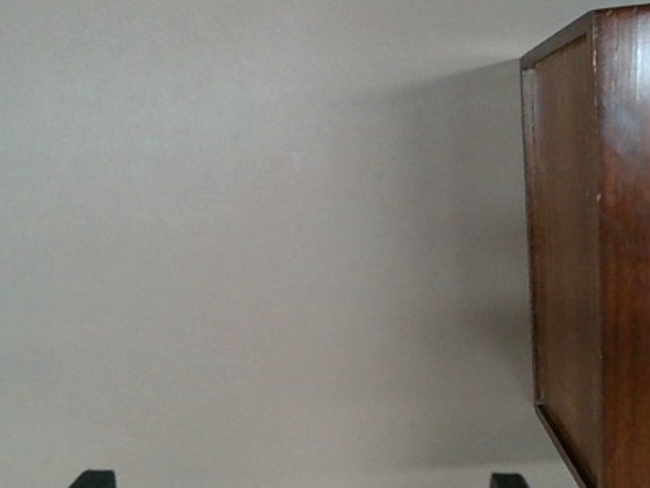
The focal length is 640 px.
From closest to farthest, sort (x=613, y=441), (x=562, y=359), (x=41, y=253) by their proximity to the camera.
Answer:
(x=613, y=441), (x=562, y=359), (x=41, y=253)

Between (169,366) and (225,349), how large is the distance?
62 millimetres

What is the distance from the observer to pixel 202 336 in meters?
0.652

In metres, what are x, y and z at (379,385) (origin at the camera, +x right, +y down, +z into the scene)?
(0.055, 0.145, 0.642)

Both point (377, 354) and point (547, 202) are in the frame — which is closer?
point (547, 202)

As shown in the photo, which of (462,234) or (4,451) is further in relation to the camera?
(4,451)

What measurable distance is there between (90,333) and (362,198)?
0.314m

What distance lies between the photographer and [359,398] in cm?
64.6

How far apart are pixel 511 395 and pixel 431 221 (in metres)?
0.195

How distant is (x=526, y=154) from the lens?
23.19 inches

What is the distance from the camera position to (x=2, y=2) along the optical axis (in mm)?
622

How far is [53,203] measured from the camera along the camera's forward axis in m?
0.646

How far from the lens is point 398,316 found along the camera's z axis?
63.0 cm

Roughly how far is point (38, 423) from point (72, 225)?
222mm

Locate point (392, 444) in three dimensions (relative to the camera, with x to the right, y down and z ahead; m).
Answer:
(0.070, 0.208, 0.650)

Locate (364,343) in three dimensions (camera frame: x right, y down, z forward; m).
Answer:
(0.040, 0.100, 0.637)

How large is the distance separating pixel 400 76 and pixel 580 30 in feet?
0.710

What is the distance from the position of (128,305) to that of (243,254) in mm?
132

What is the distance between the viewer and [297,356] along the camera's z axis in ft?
2.118

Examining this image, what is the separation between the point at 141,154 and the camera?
2.072ft

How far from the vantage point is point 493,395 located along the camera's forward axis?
632 millimetres

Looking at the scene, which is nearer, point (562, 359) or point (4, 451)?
point (562, 359)

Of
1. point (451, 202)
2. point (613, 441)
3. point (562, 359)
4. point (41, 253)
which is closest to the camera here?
point (613, 441)
